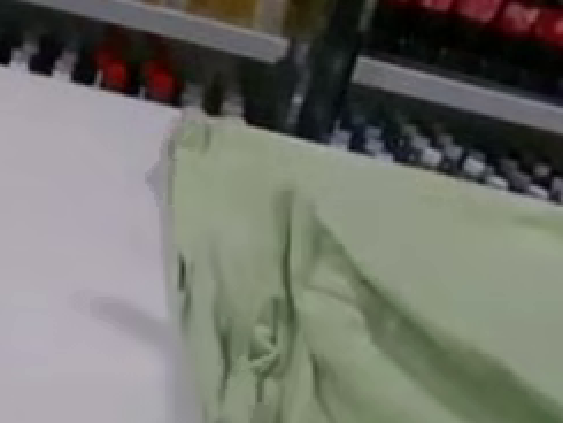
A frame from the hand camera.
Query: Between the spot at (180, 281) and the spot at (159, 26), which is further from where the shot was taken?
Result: spot at (159, 26)
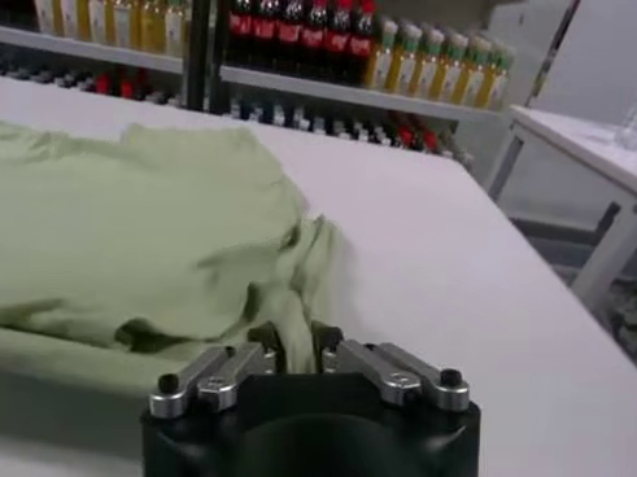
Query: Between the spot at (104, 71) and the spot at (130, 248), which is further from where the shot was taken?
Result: spot at (104, 71)
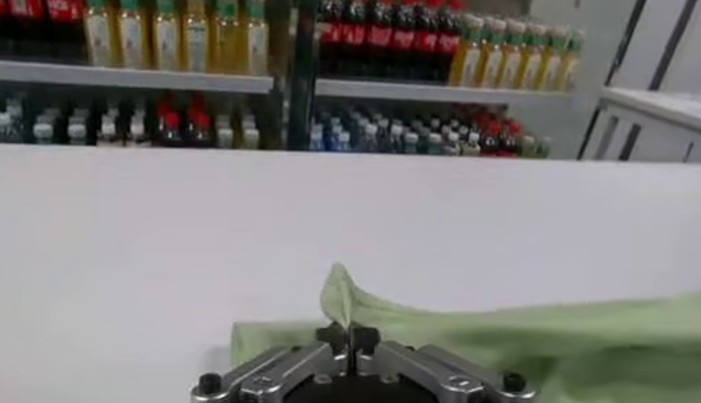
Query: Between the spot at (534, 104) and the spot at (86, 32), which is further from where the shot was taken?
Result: spot at (534, 104)
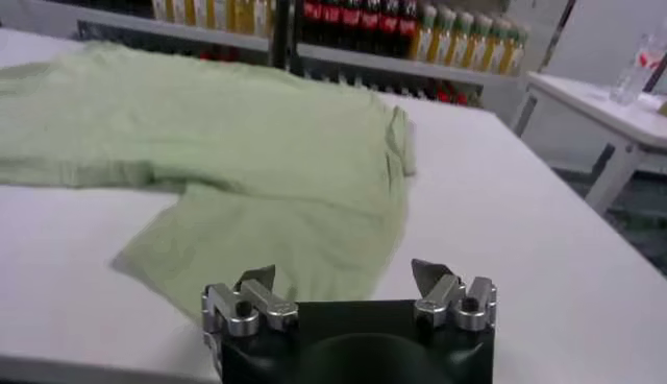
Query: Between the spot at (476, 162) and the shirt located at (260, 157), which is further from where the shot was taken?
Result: spot at (476, 162)
